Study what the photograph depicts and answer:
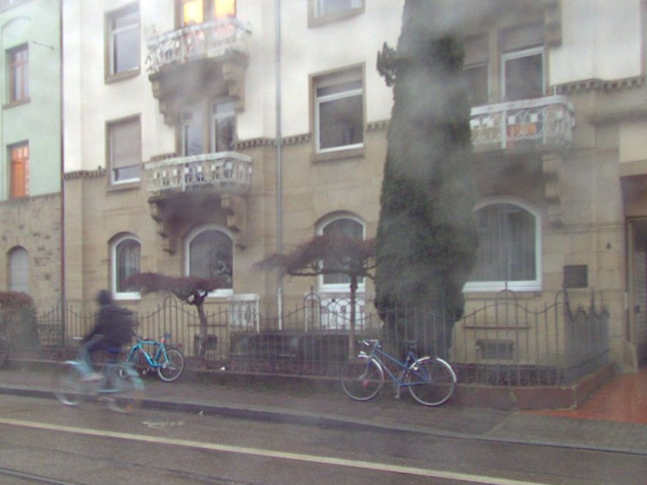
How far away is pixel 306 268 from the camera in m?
13.9

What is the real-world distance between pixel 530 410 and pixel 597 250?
609cm

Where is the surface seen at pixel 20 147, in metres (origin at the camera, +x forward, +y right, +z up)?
(24.72, -10.90, 3.42)

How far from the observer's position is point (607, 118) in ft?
52.2

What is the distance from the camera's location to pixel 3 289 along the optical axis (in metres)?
24.4

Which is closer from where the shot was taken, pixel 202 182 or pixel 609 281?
pixel 609 281

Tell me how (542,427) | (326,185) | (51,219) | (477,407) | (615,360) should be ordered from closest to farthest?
(542,427), (477,407), (615,360), (326,185), (51,219)

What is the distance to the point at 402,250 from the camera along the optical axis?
1192 cm

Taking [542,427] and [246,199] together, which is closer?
[542,427]

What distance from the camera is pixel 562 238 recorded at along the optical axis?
633 inches

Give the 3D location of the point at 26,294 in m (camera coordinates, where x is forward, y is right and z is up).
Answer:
(24.12, -10.54, -1.73)

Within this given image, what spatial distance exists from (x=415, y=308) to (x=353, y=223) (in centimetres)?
773

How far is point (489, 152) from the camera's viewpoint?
15.7 metres

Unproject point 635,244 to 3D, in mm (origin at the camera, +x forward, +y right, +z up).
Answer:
(16612, 6362, -94)

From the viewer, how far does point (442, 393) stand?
1103 centimetres

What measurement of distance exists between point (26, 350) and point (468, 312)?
1344 cm

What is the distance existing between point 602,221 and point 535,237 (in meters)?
1.46

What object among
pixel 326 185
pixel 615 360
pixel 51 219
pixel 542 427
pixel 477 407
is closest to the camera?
pixel 542 427

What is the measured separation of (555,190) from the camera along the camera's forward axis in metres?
15.7

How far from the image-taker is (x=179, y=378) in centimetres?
1302

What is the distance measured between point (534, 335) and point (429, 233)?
5437 millimetres

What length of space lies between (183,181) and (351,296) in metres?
7.64
